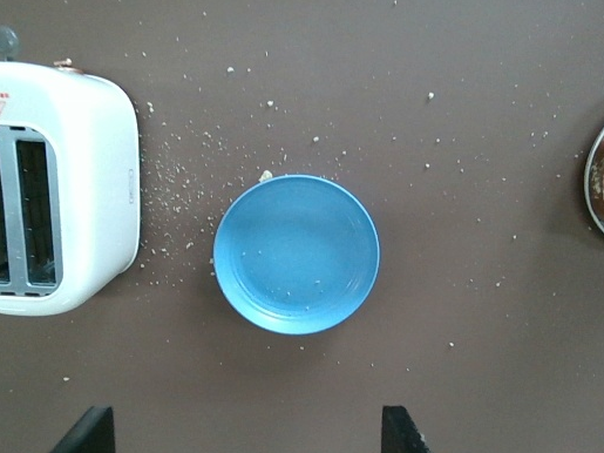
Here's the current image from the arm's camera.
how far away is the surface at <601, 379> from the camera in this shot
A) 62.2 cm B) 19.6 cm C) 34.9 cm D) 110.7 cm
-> A
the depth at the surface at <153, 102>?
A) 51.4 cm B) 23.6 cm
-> A
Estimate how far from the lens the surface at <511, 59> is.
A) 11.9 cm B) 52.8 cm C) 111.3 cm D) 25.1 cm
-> B
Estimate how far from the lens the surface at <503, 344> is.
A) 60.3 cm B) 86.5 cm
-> A
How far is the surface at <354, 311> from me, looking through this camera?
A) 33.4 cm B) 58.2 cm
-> B
